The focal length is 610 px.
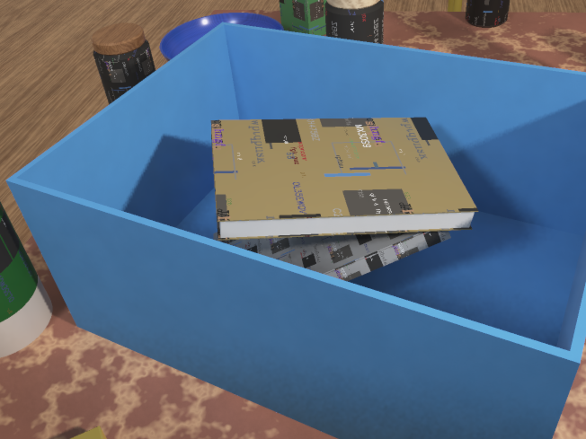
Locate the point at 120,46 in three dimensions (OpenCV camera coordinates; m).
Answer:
(-0.203, -0.205, 0.717)

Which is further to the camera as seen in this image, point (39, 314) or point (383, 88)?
point (383, 88)

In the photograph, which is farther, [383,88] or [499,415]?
[383,88]

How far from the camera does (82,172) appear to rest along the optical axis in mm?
513

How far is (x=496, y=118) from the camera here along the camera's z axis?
56.0 centimetres

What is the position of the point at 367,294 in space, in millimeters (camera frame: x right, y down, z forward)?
(41, 41, 337)

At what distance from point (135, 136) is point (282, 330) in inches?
10.25

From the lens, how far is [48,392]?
51.0 cm

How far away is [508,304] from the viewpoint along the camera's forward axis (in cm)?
53.6

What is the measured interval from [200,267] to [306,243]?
0.505 feet

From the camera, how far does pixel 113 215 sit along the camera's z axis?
41.2 cm

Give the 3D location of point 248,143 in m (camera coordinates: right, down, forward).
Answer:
(-0.037, -0.064, 0.510)

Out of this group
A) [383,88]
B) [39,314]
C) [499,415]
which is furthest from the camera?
[383,88]

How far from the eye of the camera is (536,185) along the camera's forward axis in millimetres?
584

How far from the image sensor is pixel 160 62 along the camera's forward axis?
2506 mm

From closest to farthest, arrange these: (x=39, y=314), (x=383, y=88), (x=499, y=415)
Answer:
(x=499, y=415)
(x=39, y=314)
(x=383, y=88)

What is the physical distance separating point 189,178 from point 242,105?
11.2 cm

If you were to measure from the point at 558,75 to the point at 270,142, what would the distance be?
0.248m

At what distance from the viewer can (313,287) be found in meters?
0.355

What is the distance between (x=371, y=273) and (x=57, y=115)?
1.955 m

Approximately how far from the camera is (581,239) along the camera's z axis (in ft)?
1.938

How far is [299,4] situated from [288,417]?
700 mm
